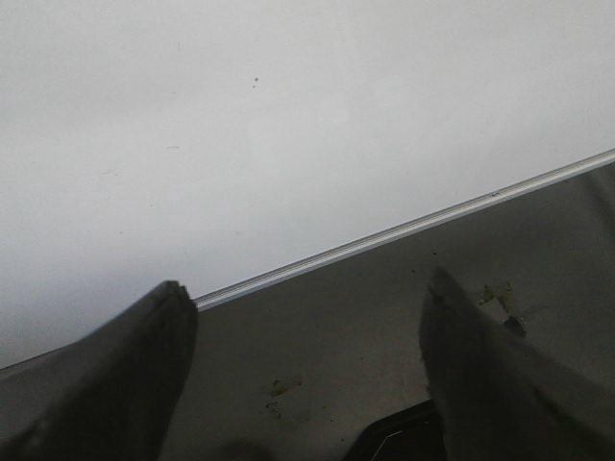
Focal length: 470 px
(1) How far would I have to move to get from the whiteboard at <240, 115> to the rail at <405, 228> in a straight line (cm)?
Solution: 20.8 centimeters
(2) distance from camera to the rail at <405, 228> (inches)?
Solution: 18.0 inches
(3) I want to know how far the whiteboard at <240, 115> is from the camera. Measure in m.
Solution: 0.330 meters
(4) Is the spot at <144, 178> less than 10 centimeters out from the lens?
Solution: no
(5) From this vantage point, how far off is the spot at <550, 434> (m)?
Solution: 0.067 meters
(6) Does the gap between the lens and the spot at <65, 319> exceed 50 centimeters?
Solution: no
